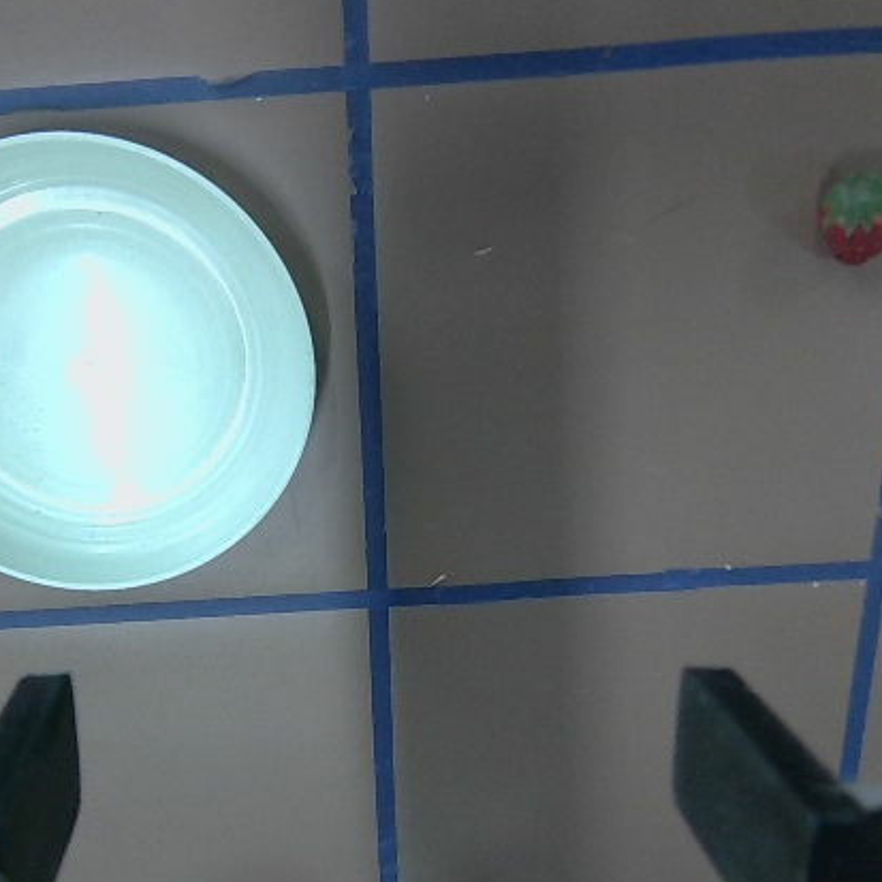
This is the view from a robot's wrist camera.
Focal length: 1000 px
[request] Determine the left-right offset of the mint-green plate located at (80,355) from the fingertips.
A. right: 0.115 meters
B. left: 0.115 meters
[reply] B
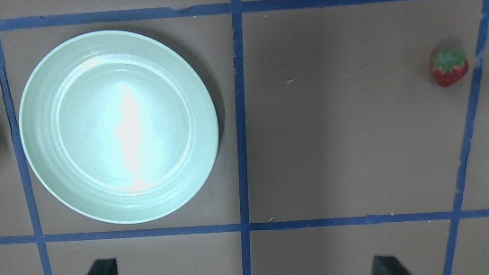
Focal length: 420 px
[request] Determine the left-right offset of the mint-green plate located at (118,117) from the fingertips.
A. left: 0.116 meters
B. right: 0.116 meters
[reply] A
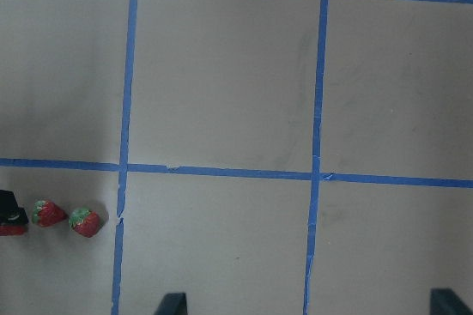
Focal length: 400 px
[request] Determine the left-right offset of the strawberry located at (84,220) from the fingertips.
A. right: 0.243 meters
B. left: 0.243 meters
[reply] B
